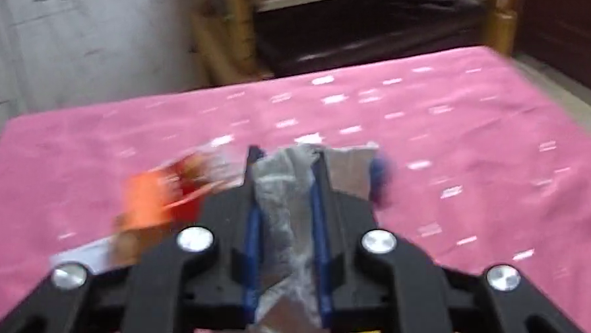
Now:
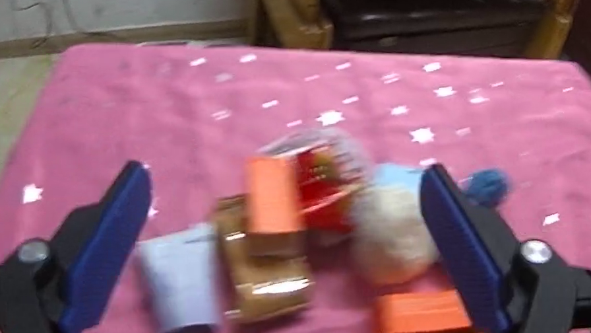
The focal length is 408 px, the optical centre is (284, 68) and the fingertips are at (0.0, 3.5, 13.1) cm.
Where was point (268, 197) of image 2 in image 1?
[140, 201]
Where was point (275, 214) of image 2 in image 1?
[144, 213]
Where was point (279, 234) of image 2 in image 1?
[148, 228]
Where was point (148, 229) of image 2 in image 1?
[62, 247]
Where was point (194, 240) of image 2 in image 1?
[91, 247]
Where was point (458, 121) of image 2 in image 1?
[349, 121]
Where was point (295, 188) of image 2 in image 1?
[163, 192]
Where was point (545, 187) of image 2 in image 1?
[445, 163]
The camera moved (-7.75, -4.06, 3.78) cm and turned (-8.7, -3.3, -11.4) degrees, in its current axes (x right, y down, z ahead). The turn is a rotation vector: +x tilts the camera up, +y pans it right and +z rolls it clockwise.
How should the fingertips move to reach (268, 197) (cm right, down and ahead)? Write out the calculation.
In image 1: (140, 201)
Lens distortion: too large to triangulate
Depth by eye ≈ 21.3 cm
Right of the camera ≈ -0.8 cm
Down from the camera ≈ 6.9 cm
Offset = (right, down, depth) − fingertips = (-0.8, 6.9, 21.3) − (0.0, 3.5, 13.1) = (-0.8, 3.4, 8.2) cm
Between the fingers? no
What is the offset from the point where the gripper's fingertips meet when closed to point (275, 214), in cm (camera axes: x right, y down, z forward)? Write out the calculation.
In image 1: (144, 213)
Lens distortion: too large to triangulate
Depth by eye ≈ 20.4 cm
Right of the camera ≈ -0.5 cm
Down from the camera ≈ 7.6 cm
Offset = (right, down, depth) − fingertips = (-0.5, 7.6, 20.4) − (0.0, 3.5, 13.1) = (-0.5, 4.1, 7.3) cm
Between the fingers? no
